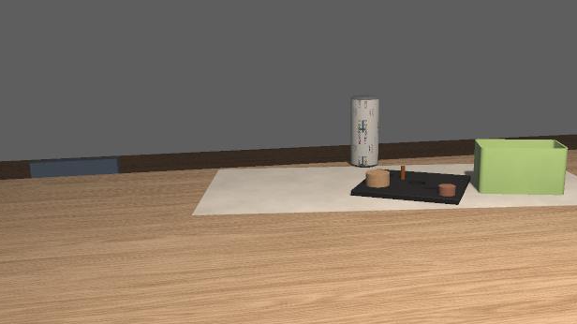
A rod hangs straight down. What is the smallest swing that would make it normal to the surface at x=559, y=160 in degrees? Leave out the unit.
90
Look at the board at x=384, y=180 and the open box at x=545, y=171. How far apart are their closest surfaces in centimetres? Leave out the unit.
0.6
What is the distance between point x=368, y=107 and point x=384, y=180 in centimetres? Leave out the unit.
19.5
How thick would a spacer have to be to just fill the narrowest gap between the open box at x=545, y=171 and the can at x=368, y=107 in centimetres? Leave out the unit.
19.8
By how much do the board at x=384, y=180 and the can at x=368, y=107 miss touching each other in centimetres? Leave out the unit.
4.3
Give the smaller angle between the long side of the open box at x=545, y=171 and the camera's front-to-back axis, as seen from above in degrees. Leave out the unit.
80
